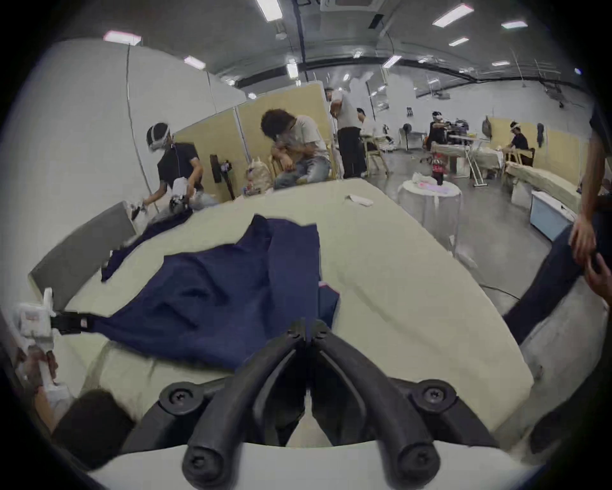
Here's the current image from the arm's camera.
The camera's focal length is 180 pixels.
Question: Compute the depth of the spot at pixel column 306, row 95 in camera coordinates.
Answer: Roughly 1482 millimeters from the viewpoint.

Question: Which is closer to where the photo was taken from, the spot at pixel column 178, row 130 or the spot at pixel column 185, row 145?
Answer: I'd say the spot at pixel column 185, row 145.

Question: what depth is the spot at pixel column 323, row 242 at
Answer: It's 456 millimeters away.

Question: Compute the depth of the spot at pixel column 297, row 194 in camera coordinates.
Answer: That's 921 millimeters.

Question: From the camera, how far is the spot at pixel column 320, row 100?
Answer: Depth: 1488 millimeters.

Question: Is it more than 410 millimeters from the camera to the spot at pixel column 231, row 241?
Answer: Yep.

